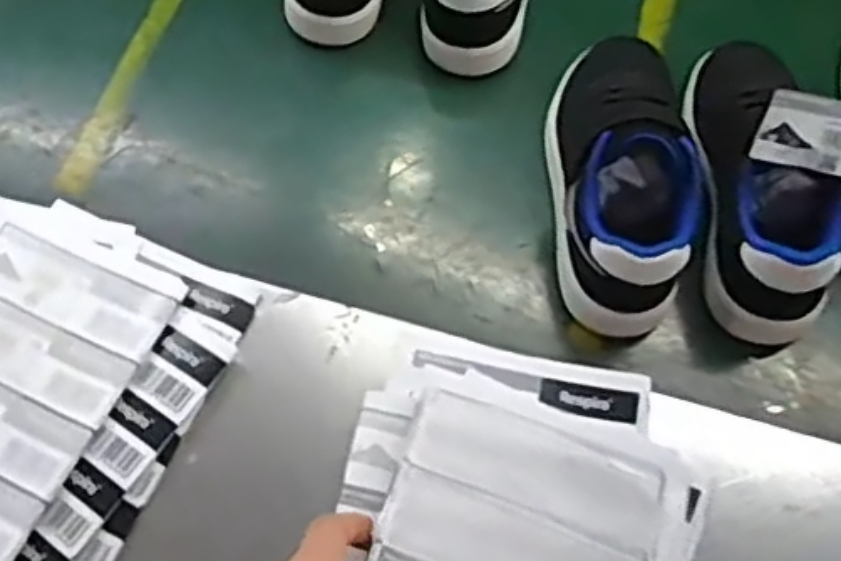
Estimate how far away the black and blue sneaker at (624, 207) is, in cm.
58.9
